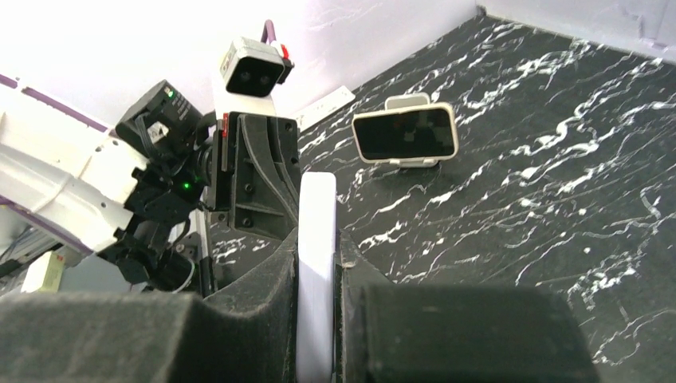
If I'm looking through this camera, how far away is the spot at pixel (286, 162)? In millimeters, please. Answer in JSON.
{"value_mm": 291}
Now determine: the spot at pixel (162, 142) or the spot at pixel (132, 98), which is farther from the camera? Answer in JSON.
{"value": "spot at pixel (132, 98)"}
which is nearer, the spot at pixel (406, 281) or the spot at pixel (374, 102)
Answer in JSON.
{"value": "spot at pixel (406, 281)"}
Range to the spot at pixel (644, 339)? In millimeters, please. Answer in JSON.
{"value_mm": 282}
How far away from the viewer does the spot at pixel (293, 126) sit? In millimeters, please. Answer in JSON.
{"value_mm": 308}
